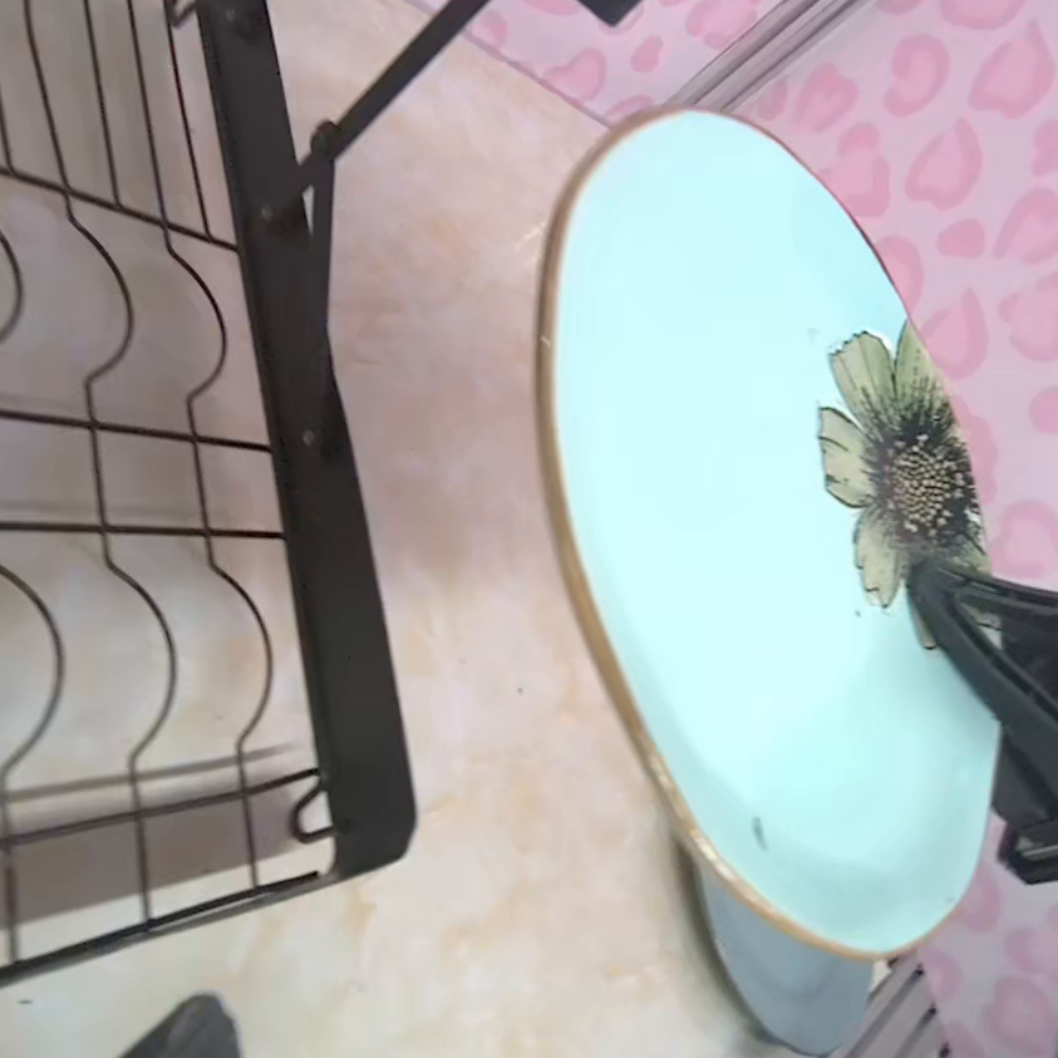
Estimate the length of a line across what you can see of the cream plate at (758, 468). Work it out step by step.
Real size ≈ 17.6 cm
Edges: (686, 112), (849, 953)
Apparent size = √((849 − 686)² + (953 − 112)²) = 857 px
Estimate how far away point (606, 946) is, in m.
0.438
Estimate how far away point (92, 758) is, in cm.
28.4
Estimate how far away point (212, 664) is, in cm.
32.6
